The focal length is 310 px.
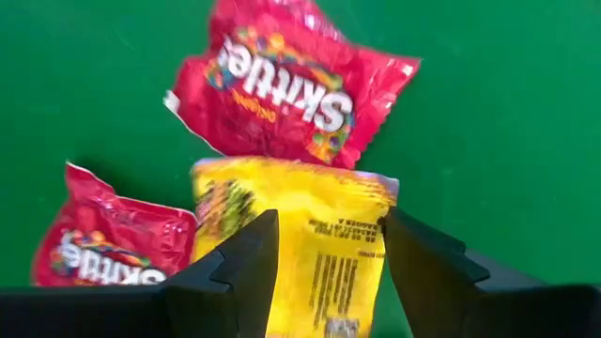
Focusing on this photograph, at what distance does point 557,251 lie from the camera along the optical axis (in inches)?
4.06

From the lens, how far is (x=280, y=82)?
4.53 inches

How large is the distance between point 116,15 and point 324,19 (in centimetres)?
9.8

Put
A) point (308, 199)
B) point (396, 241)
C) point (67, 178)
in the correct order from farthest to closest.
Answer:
point (67, 178)
point (308, 199)
point (396, 241)

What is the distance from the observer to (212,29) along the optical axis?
0.12 metres

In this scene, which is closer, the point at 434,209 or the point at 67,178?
the point at 434,209

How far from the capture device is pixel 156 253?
130mm

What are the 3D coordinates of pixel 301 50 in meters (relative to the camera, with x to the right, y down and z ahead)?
(-0.001, -0.044, 0.113)

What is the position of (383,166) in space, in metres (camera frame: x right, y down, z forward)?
(0.029, -0.001, 0.115)

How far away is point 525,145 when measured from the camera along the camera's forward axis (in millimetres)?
104

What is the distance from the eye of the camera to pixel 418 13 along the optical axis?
10.9cm

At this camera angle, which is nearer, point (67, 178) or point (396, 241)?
point (396, 241)

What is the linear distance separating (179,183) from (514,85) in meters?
0.14

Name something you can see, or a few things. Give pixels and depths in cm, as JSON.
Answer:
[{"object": "yellow packet", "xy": [300, 253], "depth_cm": 11.2}]

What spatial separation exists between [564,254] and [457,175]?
4.4 cm

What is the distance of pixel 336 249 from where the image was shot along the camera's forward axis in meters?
0.11

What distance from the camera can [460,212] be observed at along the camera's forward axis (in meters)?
0.11

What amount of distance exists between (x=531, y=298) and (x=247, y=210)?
0.09 metres
